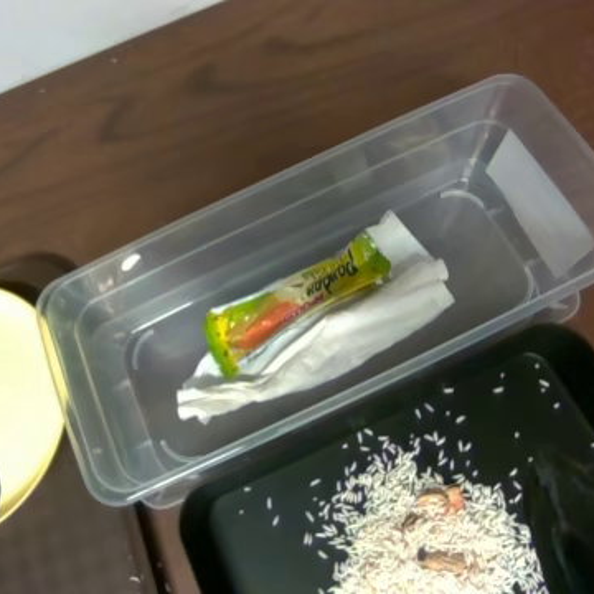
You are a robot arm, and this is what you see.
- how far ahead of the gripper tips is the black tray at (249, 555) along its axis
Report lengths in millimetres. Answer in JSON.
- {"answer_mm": 168}
